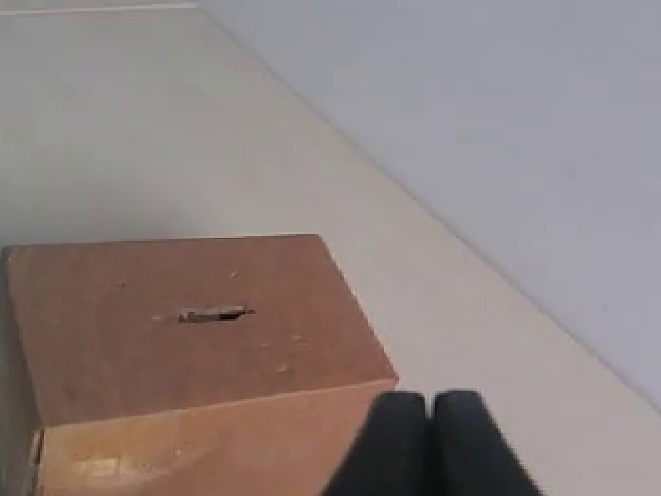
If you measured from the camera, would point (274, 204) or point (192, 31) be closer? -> point (274, 204)
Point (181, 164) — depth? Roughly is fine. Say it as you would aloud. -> eighty-five centimetres
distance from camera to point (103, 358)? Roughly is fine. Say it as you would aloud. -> fifty centimetres
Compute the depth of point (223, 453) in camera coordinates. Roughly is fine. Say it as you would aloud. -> fifty-two centimetres
